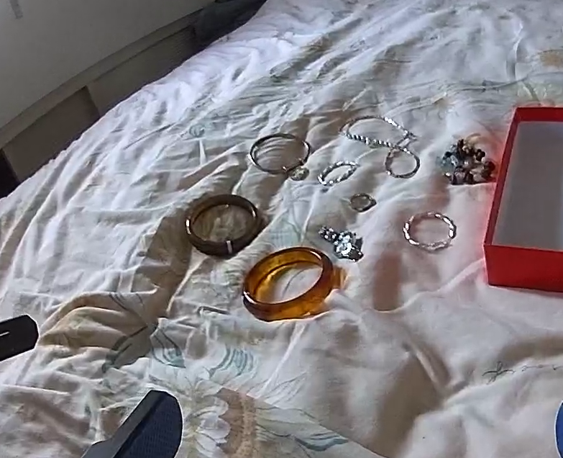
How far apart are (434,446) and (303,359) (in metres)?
0.096

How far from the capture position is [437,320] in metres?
0.273

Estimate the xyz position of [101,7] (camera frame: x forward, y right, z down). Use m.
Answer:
(1.601, -0.796, -0.927)

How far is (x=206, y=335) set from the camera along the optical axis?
33.3cm

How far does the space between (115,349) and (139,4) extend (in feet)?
6.208

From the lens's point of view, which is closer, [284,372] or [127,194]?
[284,372]

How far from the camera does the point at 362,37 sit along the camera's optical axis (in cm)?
90.7

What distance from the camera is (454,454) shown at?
19.5 cm

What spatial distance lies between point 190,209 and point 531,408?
0.366 meters

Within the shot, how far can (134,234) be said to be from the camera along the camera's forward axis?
1.507 feet

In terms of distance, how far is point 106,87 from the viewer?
1.714 meters

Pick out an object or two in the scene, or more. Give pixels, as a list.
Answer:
- twisted silver ring-shaped bracelet (431, 231)
- translucent amber bangle (289, 283)
- beaded silver chain (377, 132)
- dark brown bangle (222, 224)
- thin silver bangle (278, 152)

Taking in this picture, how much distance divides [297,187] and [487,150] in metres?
0.196

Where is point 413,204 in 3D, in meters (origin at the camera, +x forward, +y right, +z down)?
(0.367, 0.112, -0.022)

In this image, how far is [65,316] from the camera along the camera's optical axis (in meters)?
0.351

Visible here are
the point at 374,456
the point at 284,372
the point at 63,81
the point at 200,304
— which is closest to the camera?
the point at 374,456

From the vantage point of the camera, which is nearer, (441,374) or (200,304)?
(441,374)

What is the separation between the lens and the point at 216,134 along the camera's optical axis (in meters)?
0.618
